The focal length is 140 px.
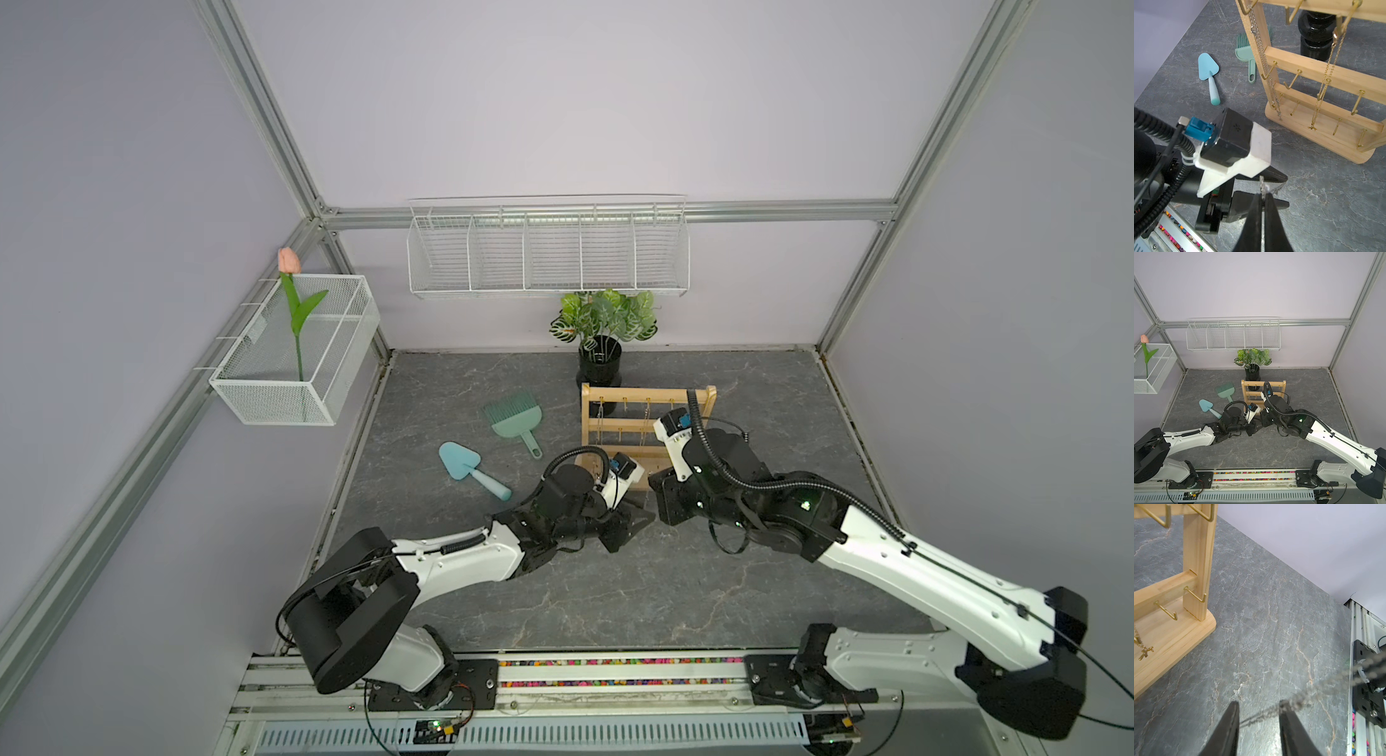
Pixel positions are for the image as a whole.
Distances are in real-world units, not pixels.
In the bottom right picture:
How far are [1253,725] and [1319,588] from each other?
47.1 centimetres

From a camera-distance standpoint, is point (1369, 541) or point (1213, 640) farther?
point (1369, 541)

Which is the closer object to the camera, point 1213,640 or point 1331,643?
point 1213,640

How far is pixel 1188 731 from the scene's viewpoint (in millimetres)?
172

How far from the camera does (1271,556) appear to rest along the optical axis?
0.52 metres

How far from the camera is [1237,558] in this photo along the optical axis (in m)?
0.43

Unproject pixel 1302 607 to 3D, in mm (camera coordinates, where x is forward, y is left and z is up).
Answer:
(408, -121, 59)

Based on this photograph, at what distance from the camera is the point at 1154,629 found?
0.695ft

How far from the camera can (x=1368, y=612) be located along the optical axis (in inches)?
22.38

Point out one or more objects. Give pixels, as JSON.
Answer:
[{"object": "gold cross necklace", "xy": [1144, 653]}, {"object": "chain", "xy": [1300, 701]}]

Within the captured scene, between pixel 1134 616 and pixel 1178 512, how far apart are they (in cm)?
10.5

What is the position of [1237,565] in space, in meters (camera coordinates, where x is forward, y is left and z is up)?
(0.405, 0.066, 0.175)

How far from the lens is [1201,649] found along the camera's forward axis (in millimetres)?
233

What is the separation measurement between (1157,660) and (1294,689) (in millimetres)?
221

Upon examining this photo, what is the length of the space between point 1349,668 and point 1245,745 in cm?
28.3

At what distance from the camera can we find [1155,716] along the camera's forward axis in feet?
0.55

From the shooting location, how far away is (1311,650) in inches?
12.89
